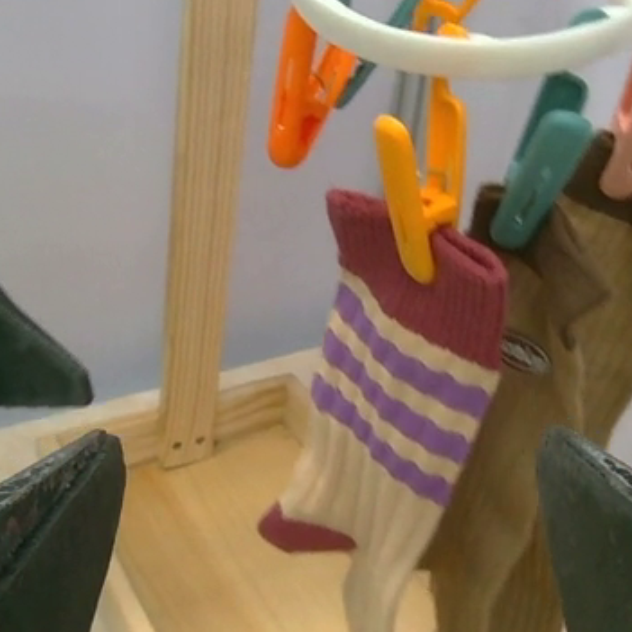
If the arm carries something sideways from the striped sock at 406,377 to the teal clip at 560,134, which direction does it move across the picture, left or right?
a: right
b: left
a
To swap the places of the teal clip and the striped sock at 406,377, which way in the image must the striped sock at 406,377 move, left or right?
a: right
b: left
a
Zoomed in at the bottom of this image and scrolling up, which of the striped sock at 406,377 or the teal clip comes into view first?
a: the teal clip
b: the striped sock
b
